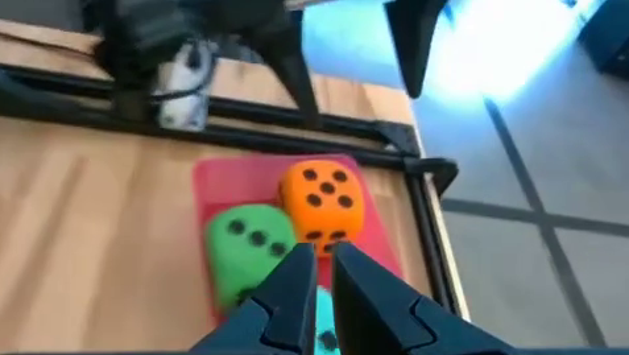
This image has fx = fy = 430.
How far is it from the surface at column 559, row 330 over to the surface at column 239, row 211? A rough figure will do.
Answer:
roughly 1540 mm
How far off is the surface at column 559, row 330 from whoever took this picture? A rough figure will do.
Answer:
roughly 1522 mm
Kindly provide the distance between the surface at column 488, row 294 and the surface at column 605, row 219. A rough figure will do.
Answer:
roughly 847 mm
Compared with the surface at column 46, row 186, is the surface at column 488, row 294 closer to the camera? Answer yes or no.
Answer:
no
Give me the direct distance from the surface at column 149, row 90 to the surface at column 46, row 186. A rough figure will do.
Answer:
roughly 155 mm
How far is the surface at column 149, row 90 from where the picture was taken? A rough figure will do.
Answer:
roughly 489 mm
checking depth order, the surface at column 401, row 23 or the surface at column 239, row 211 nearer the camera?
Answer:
the surface at column 401, row 23
